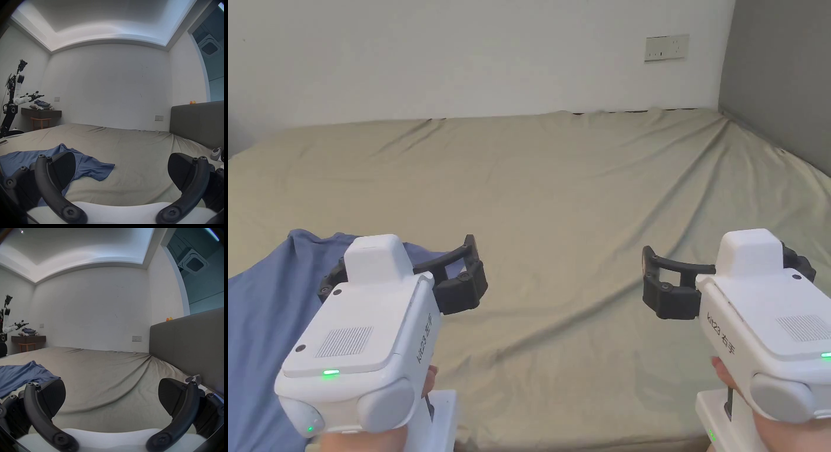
Check if the spot at pixel x=104, y=171 is closer to camera than the spot at pixel x=122, y=53.
1: Yes 2: No
1
0.8m: is the blue shirt at x=88, y=165 farther than that from the camera?
1: Yes 2: No
2
What depth does the camera see the spot at pixel x=51, y=122 at?
1: 0.76m 2: 1.54m
2
Quick sanity check: the spot at pixel x=160, y=72 more than 0.7m out from the camera?
1: Yes 2: No
1
Would the spot at pixel x=158, y=110 be more than 3m from the camera in this shot?
1: No 2: Yes
1
